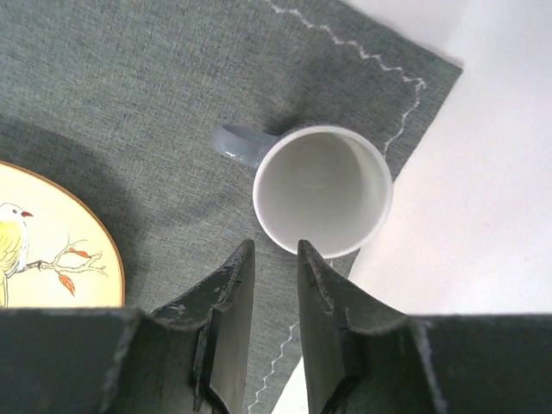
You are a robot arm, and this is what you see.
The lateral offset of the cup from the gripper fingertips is 3.4 centimetres right.
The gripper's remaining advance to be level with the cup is 8.0 centimetres.
